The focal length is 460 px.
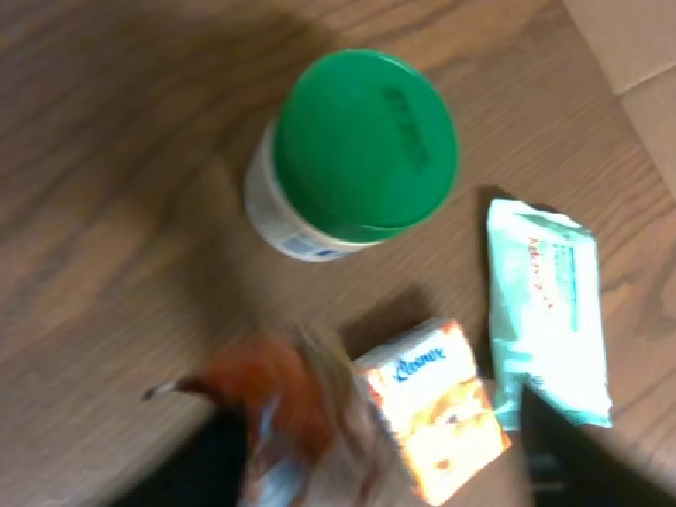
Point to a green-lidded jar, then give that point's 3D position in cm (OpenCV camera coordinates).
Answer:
[364,148], at (1.0, -3.8, 16.3)

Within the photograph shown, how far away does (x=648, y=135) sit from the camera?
0.34 metres

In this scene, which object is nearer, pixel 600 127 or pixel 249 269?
pixel 249 269

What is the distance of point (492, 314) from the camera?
0.865 feet

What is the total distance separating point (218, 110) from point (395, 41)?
0.12 m

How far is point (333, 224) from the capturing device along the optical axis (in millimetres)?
166

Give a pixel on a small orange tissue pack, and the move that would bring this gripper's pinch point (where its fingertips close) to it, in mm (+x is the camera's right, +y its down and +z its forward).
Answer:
[434,409], offset (39, 39, 118)

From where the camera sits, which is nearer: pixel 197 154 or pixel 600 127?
pixel 197 154

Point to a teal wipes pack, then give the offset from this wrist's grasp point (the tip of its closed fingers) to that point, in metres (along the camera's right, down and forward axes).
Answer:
[544, 310], offset (0.117, 0.000, 0.170)

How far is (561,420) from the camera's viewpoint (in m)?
0.07

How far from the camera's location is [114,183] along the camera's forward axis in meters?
0.21

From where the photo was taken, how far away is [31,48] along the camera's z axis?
0.21m

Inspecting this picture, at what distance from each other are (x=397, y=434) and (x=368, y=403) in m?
0.02

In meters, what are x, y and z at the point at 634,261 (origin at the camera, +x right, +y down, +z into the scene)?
(0.218, 0.006, 0.318)

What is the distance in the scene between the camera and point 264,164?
183 millimetres

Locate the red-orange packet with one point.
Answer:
(278, 409)

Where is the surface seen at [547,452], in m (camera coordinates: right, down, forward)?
(0.033, 0.031, 0.069)

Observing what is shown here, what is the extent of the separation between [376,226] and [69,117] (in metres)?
0.15

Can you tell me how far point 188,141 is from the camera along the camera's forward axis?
0.746ft

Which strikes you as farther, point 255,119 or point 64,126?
point 255,119

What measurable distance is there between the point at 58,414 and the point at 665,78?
16.32 inches
